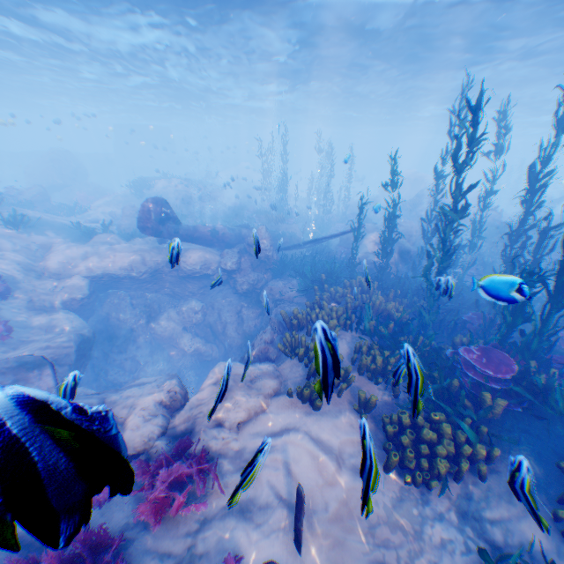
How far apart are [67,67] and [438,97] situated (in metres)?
36.0

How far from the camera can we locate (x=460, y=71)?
2184 centimetres

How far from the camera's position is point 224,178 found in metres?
48.2

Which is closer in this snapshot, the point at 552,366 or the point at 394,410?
the point at 394,410

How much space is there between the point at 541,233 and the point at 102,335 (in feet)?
61.6

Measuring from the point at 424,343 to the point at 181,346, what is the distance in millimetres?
11814

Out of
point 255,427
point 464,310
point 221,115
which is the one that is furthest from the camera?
point 221,115

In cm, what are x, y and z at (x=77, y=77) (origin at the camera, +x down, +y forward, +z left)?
(-2091, 2878, 2091)

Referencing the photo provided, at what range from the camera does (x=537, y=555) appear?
165 inches

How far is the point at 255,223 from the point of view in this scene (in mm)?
23391

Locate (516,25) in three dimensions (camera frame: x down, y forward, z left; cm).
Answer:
(-1356, 1489, -1240)

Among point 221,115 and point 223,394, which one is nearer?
point 223,394

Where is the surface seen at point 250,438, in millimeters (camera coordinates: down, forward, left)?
(3064, 5523, 613)

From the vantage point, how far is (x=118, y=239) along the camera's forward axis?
55.9ft

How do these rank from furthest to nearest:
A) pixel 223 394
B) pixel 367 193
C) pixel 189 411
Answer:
1. pixel 367 193
2. pixel 189 411
3. pixel 223 394

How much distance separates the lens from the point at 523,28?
15195mm

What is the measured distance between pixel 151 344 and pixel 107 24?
766 inches

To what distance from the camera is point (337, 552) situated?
4.07 metres

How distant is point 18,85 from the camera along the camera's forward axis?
3334 centimetres

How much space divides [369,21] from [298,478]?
20901 mm

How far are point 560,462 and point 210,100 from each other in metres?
42.9

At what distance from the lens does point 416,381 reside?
235 centimetres

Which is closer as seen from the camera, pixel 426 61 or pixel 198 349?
pixel 198 349
